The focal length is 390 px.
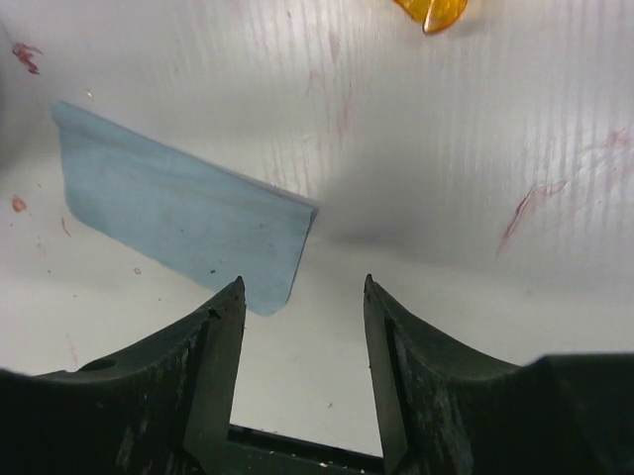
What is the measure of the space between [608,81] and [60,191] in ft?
0.830

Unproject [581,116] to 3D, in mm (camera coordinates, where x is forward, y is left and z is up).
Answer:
(123, -83, 39)

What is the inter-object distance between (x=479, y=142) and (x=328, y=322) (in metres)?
0.108

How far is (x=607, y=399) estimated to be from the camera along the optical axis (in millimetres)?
32

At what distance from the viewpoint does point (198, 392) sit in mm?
91

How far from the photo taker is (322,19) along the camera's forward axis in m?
0.135

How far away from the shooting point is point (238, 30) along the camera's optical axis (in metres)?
0.146

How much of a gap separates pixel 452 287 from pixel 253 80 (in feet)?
0.384

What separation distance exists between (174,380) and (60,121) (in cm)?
17.7

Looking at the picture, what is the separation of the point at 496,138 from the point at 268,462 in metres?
0.251

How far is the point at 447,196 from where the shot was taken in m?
0.148

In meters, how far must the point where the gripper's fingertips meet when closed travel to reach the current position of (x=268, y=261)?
0.045

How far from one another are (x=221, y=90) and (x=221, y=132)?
0.056 feet

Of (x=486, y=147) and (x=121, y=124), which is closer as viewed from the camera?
(x=486, y=147)

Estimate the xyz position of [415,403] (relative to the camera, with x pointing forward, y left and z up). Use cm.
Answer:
(7.1, -1.8, -3.0)

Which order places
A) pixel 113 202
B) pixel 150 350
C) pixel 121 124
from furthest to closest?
pixel 113 202
pixel 121 124
pixel 150 350

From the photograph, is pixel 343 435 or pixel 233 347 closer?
pixel 233 347

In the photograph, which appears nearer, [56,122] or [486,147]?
[486,147]

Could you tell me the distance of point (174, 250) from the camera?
206 mm

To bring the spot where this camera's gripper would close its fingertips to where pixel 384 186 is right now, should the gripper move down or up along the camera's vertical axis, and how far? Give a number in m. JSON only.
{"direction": "up", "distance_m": 0.041}

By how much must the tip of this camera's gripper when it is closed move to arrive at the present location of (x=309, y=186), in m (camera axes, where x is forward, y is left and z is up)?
(0.016, -0.002, 0.042)

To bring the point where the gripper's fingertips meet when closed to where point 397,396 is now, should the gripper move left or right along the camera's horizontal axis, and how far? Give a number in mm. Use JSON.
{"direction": "right", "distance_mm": 24}

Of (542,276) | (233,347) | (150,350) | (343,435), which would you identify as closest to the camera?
(150,350)

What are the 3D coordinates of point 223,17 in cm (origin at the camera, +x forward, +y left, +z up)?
(14.6, 3.6, 8.4)

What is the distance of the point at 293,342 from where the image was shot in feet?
0.681

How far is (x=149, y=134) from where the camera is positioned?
0.179 m

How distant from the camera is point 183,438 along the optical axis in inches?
3.22
